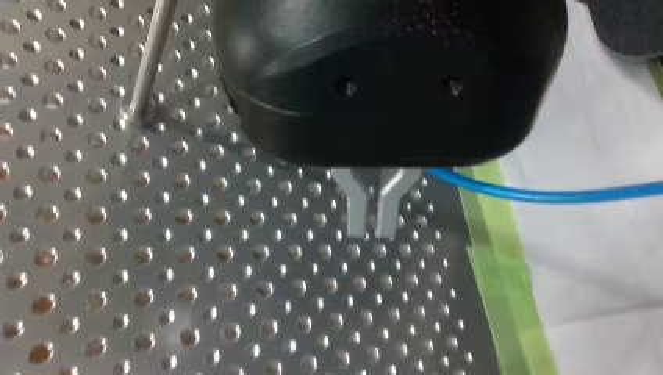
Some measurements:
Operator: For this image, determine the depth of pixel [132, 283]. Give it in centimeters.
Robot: 22.4
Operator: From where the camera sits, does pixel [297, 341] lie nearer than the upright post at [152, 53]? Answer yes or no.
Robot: No.
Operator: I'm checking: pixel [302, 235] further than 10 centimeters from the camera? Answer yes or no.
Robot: Yes.
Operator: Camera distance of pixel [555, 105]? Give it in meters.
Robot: 0.477
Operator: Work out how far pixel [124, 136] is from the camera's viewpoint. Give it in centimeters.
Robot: 24.9
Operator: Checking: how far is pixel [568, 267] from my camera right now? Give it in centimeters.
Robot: 39.1
